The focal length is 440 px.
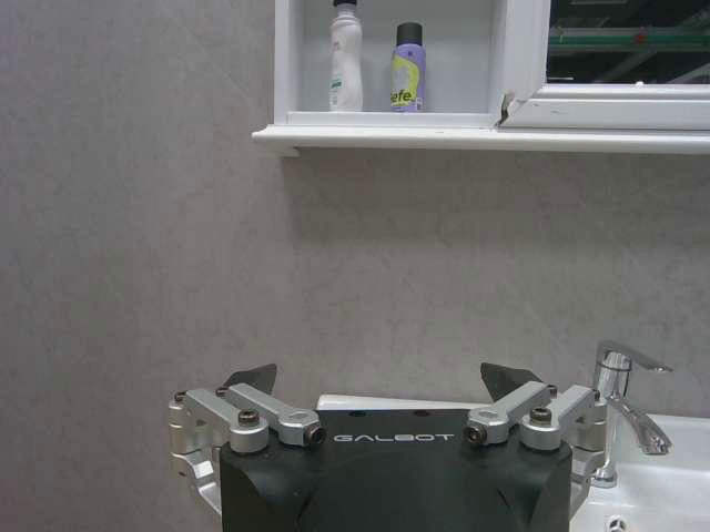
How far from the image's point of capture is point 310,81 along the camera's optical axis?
62.9cm

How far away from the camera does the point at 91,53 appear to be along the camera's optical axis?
0.644 metres

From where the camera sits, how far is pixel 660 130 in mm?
484

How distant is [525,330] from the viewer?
629mm

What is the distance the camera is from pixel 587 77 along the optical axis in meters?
0.543

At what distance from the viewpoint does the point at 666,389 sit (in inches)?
24.46

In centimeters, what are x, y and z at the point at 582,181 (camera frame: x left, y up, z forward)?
(-31.2, 12.5, 59.7)

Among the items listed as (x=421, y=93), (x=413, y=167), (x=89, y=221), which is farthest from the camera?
(x=89, y=221)

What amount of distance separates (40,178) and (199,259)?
0.920 feet

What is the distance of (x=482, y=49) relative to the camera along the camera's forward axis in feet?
1.996

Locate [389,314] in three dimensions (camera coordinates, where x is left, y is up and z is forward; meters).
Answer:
(-0.050, -0.062, 0.646)

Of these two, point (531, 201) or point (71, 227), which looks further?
point (71, 227)

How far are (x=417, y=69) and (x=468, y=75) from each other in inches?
4.28

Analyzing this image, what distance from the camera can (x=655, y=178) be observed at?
0.588 m

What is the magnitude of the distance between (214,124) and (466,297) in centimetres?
44.6

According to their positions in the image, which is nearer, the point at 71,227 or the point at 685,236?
the point at 685,236

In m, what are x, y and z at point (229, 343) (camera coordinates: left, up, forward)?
(0.197, -0.110, 0.678)

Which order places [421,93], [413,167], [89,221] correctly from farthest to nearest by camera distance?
[89,221] → [413,167] → [421,93]

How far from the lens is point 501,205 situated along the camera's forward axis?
611mm

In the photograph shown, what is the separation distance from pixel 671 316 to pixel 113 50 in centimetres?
89.2

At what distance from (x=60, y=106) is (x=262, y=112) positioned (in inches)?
12.36

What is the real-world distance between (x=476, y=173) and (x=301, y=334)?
0.347 m
